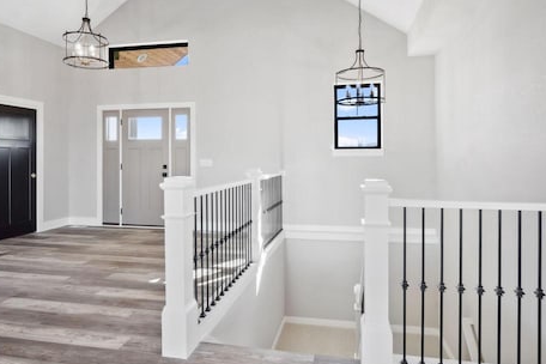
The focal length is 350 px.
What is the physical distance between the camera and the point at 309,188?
206 inches

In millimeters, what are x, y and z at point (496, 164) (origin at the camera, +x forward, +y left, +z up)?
(2770, -1819, 144)

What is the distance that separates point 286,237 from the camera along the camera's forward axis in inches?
212

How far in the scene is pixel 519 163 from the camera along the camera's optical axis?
94.6 inches

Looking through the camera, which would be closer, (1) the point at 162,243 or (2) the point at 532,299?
(2) the point at 532,299

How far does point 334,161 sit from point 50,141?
4.40m

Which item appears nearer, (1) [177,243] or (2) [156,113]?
(1) [177,243]

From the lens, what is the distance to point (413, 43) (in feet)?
14.3

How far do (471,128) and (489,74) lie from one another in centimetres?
62

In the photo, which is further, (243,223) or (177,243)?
(243,223)

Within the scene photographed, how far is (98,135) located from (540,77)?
230 inches

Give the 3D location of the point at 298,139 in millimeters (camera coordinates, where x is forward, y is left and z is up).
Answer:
(5185, -391, 641)

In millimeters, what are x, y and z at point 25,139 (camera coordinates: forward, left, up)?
(5295, 3585, 636)

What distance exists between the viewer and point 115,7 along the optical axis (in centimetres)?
558

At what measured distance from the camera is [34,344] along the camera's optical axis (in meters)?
2.35

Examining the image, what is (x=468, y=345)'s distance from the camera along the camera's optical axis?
142 inches

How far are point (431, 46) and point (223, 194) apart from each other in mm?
3286

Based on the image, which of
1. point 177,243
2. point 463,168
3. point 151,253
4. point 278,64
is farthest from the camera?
point 278,64

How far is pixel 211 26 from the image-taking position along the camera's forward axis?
532 centimetres

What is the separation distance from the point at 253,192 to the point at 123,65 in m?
3.42

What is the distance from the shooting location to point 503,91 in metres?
2.59

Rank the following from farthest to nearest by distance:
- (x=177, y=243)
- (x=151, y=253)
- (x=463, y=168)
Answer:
(x=151, y=253) > (x=463, y=168) > (x=177, y=243)

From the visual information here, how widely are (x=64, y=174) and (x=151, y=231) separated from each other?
1.81 meters
